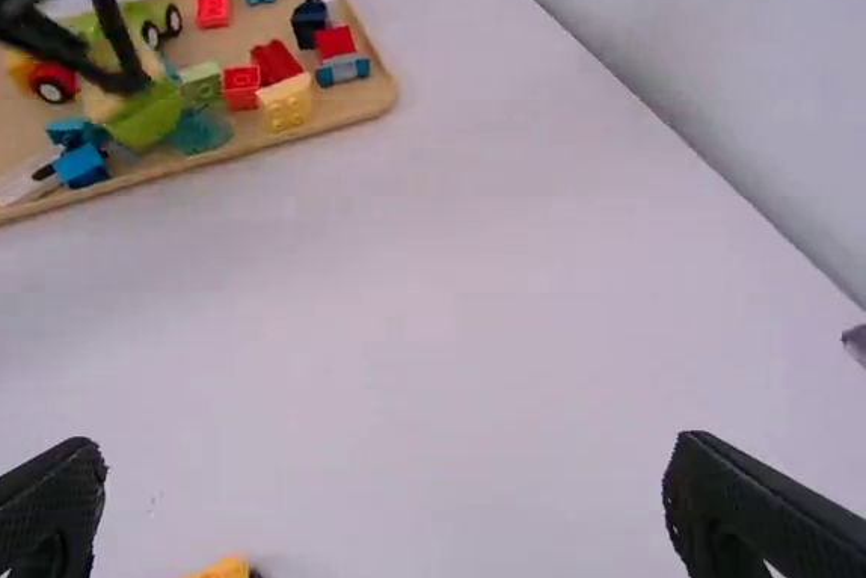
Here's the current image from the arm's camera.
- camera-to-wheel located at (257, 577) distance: 28.9 cm.
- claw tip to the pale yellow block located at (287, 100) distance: 42.0 cm.
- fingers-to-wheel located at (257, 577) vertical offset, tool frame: Down: 19.8 cm.
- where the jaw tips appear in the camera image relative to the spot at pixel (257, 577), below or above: Above.
